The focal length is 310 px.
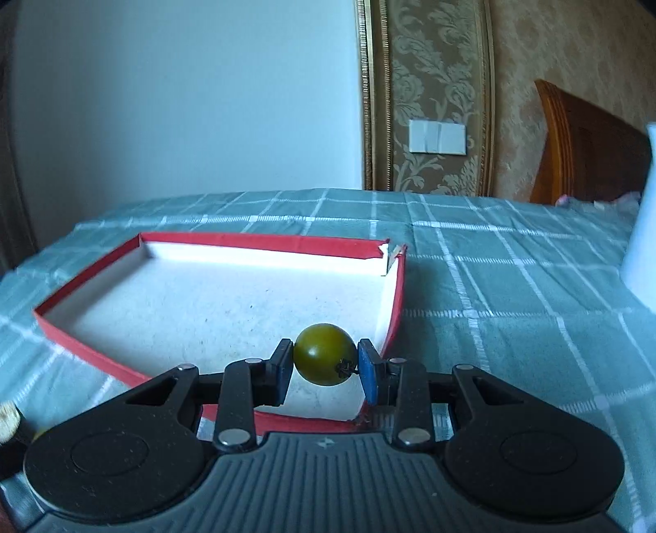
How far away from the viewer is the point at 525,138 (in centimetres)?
79.4

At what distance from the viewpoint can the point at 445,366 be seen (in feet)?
0.618

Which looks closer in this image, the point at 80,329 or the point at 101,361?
the point at 101,361

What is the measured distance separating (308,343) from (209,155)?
793mm

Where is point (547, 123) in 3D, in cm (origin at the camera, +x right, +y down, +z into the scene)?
(72.6, -49.2, 71.5)

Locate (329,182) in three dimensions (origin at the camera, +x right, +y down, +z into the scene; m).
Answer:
(0.013, -0.258, 0.836)

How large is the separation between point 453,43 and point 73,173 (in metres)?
1.210

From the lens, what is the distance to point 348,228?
1.337 ft

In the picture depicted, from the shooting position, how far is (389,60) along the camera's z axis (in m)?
0.620

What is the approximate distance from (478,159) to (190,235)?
80.0cm

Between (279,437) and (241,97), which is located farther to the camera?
(241,97)

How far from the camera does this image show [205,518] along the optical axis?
3.3 cm

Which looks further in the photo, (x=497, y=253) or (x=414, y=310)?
(x=497, y=253)

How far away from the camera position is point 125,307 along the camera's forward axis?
0.257m

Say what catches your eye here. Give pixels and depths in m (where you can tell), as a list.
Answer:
- white jug [644,225]
- red tray [82,332]: 0.220 m
- green tomato [324,359]: 0.128 m

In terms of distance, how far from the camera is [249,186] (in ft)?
2.690

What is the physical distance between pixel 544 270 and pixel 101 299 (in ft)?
1.640

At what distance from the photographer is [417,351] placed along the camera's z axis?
0.204m
